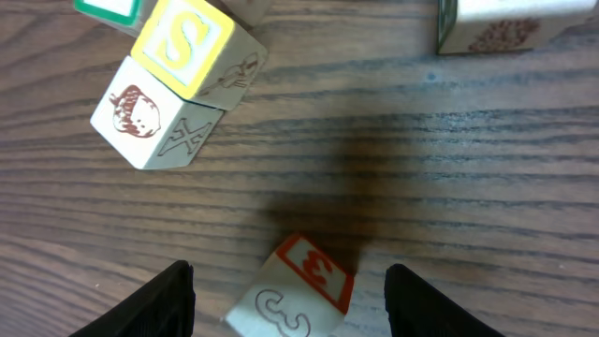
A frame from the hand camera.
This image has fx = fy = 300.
How far forward of the tool tip is the white picture cube @ (156, 126), along the tool axis? Round it.
3 cm.
Is the gripper lined up with the white picture cube @ (156, 126) to within 4 cm? True or false?
False.
